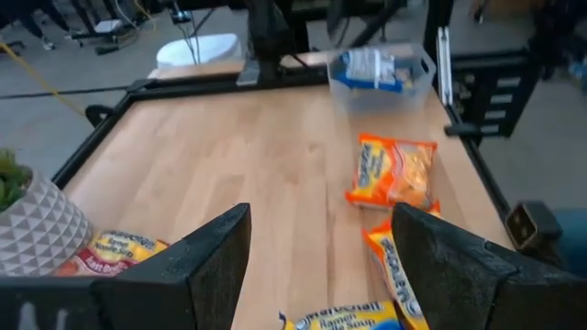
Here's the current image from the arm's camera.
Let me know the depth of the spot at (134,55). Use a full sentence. The distance between the lens and the spot at (134,55) is 334.4 centimetres.
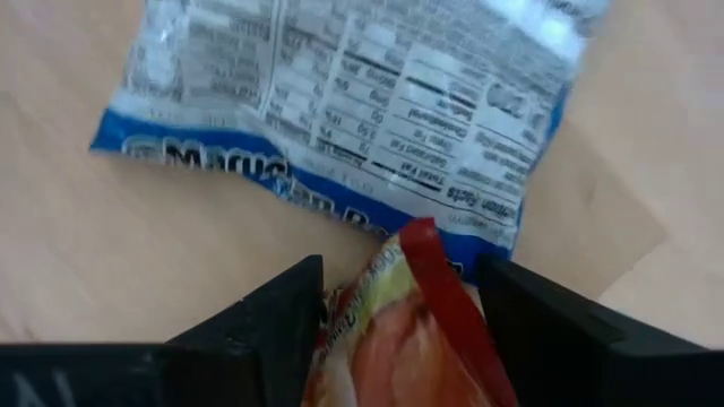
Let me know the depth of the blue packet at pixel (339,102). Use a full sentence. The distance between the lens and the blue packet at pixel (339,102) is 8.7 centimetres.
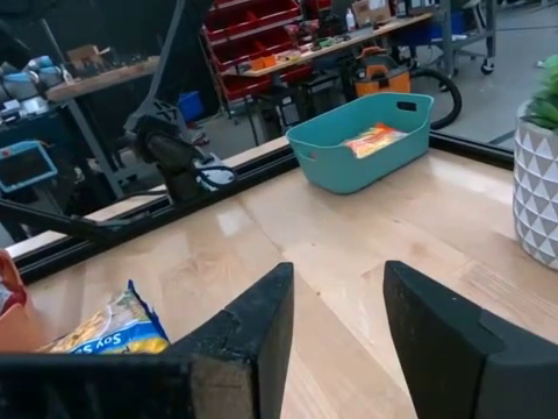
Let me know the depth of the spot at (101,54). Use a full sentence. The distance between the lens and the spot at (101,54) is 290.4 centimetres.
